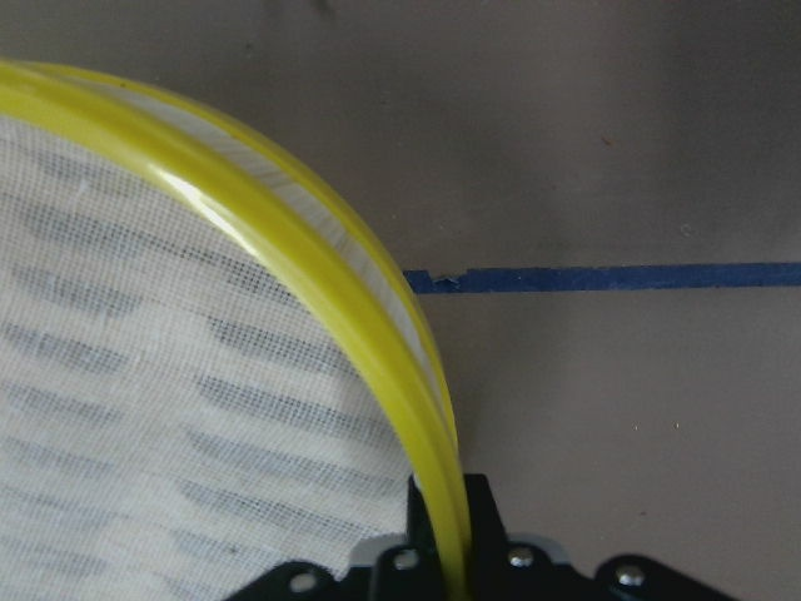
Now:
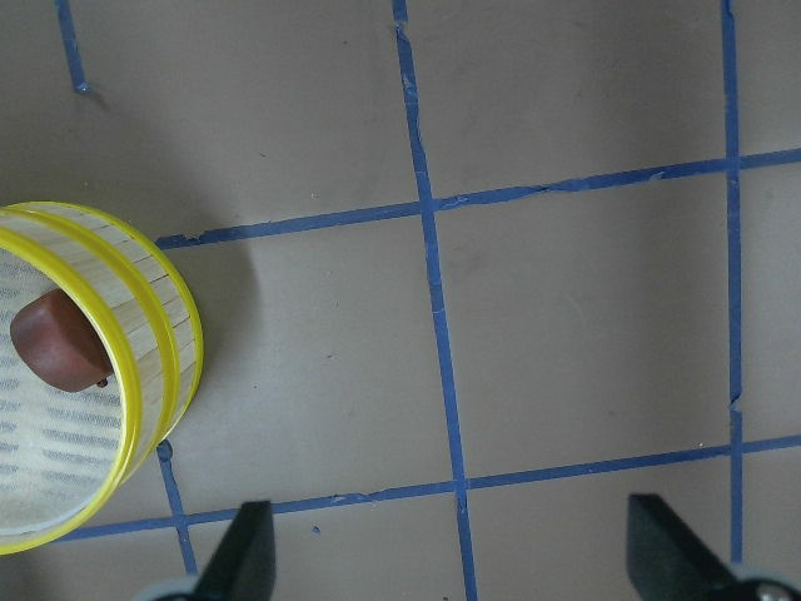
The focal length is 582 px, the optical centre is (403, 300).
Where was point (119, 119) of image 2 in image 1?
[350, 38]
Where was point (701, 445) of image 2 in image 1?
out of view
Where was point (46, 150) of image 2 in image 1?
[198, 81]
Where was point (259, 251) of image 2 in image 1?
[562, 315]
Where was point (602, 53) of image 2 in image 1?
out of view
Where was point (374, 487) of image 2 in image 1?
out of view
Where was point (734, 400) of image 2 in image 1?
out of view
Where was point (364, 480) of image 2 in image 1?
out of view
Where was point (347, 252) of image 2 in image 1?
[718, 337]
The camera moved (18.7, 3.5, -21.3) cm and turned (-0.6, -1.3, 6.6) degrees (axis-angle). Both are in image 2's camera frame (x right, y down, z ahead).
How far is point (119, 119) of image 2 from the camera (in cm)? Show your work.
Match in image 1: (350, 38)
Lens distortion: small
Without the rotation = (350, 38) rotated by (0.6, 1.3, -6.6) degrees = (333, 38)
Parallax in x = 333 − 119 = 214 px
Pixels from centre = 333 − 403 = -70 px
Depth = (focal length × move right − pixels from centre × move ahead) / parallax = (582 × 18.7 − (-70) × (-21.3)) / 214 = (10883.4 − 1491) / 214 = 9392.4 / 214 = 43.9 cm
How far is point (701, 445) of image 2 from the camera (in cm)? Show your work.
Match in image 1: out of view, so can't triangulate
Estimated depth ≈ 49.8 cm
